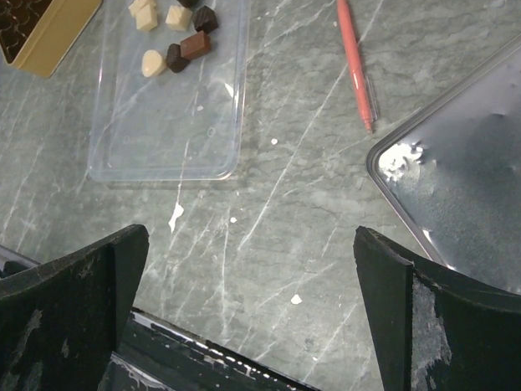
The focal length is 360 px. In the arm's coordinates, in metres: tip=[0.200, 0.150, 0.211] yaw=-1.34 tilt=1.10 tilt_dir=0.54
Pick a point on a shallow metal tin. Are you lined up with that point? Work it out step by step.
Shallow metal tin: at (490, 171)
Spot straight below the gripper: (373, 238)
Error right in the picture ≈ 0.093 m
Error up in the picture ≈ 0.051 m
Picture right, in the arm's axes = (cos(yaw), sin(yaw)) = (cos(-1.34), sin(-1.34)) = (0.229, -0.973)
Picture up, in the arm's axes = (-sin(yaw), cos(yaw)) = (0.973, 0.229)
Move = error right × picture right + error up × picture up = 0.093 × (0.229, -0.973) + 0.051 × (0.973, 0.229) = (0.071, -0.079) m
Target = tip + move = (0.200, 0.150) + (0.071, -0.079) = (0.271, 0.071) m
Distance to move = √(0.071² + (-0.079)²) = 0.106 m
Lined up (within 0.02 m)? 0.106 ≥ 0.02, so no
